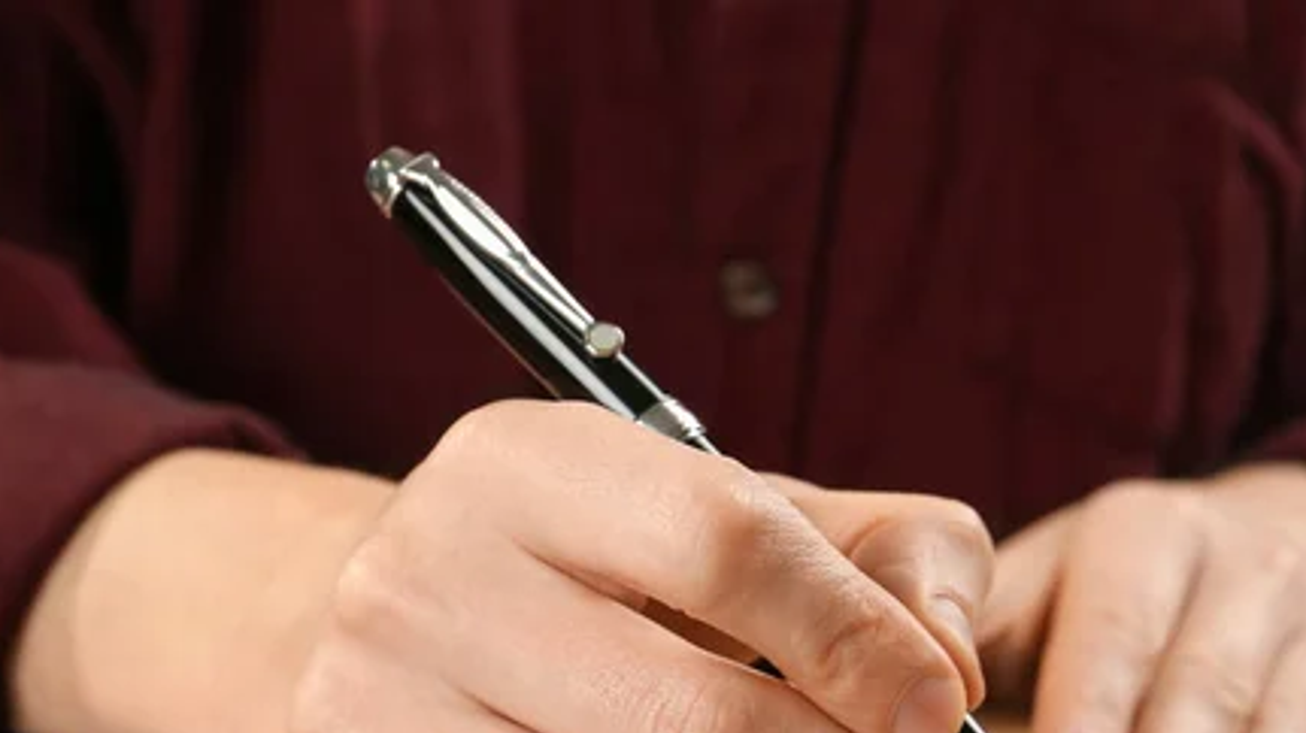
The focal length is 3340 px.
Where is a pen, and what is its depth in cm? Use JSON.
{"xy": [610, 386], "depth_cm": 48.1}
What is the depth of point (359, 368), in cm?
70.8
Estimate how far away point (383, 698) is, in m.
0.467
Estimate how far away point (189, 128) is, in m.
0.685
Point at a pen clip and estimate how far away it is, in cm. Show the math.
Position in the image: (510, 255)
Opposite edges: (407, 159), (616, 355)
Apparent size = √((616 - 407)² + (355 - 159)²) = 287 px
Actual size ≈ 4.1 cm
Depth = focal length · actual size / apparent size = 3340 · 4.1 / 287 = 47.7 cm
